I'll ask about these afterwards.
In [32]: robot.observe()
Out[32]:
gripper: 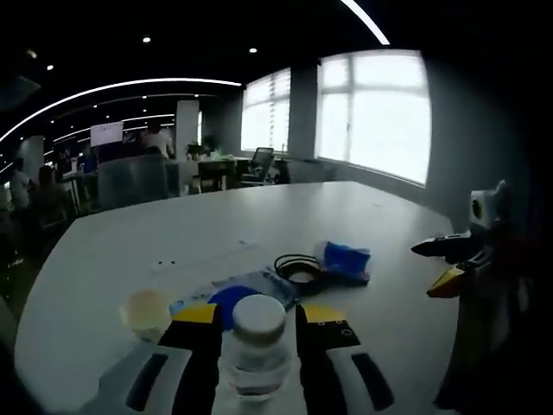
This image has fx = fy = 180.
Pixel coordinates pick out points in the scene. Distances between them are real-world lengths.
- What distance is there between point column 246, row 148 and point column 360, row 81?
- about 3.35m
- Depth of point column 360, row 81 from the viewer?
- about 1.75m
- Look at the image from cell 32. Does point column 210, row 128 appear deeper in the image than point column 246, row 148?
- yes
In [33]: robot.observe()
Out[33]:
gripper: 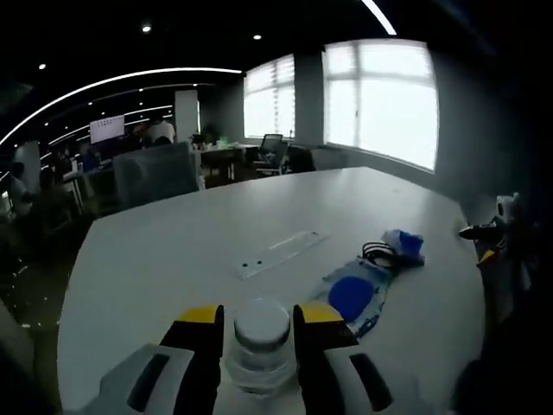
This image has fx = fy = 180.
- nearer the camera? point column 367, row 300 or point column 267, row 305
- point column 267, row 305
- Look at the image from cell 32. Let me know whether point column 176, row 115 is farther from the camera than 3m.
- yes
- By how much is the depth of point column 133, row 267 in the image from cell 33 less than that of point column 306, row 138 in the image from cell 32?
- 2.49m
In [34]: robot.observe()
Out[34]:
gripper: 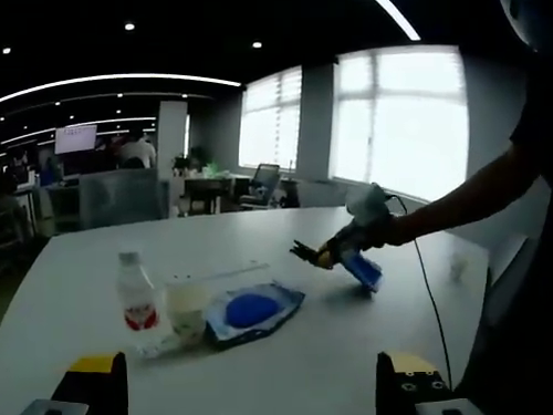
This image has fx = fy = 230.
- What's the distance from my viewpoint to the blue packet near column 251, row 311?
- about 0.40m
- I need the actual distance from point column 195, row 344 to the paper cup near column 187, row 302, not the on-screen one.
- about 0.08m
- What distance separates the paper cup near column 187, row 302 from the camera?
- about 0.32m
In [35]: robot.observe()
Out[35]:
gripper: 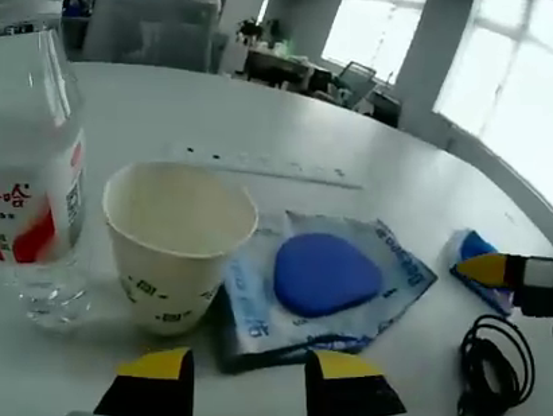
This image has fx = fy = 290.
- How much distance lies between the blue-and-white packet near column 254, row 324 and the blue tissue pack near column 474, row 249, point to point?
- about 0.33m
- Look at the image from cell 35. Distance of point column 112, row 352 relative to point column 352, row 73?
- about 3.05m
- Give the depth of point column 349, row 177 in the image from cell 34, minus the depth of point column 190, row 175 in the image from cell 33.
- 1.98m
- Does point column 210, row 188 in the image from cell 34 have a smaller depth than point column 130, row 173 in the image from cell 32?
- no
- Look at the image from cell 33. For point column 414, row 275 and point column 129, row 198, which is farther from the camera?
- point column 129, row 198
